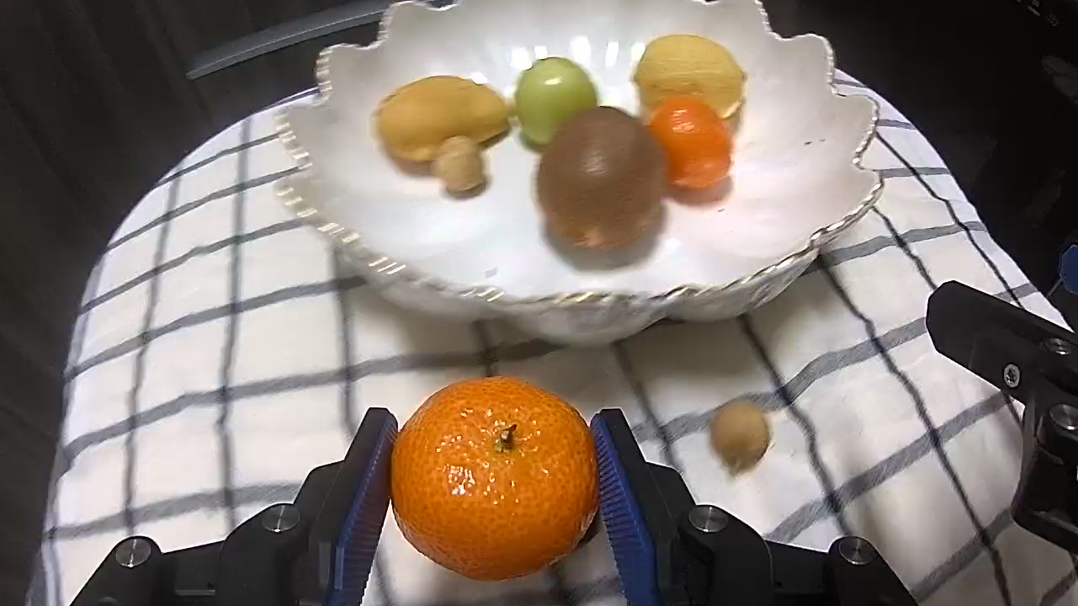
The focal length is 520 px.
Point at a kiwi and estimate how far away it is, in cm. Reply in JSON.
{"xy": [604, 167], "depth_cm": 19.9}
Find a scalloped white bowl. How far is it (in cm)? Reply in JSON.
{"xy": [478, 255], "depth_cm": 23.9}
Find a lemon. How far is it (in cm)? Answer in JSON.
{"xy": [693, 66], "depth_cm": 23.7}
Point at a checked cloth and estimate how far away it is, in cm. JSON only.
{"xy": [230, 358], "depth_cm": 22.8}
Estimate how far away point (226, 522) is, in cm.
17.5
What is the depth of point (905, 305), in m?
0.194
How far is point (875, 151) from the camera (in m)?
0.261
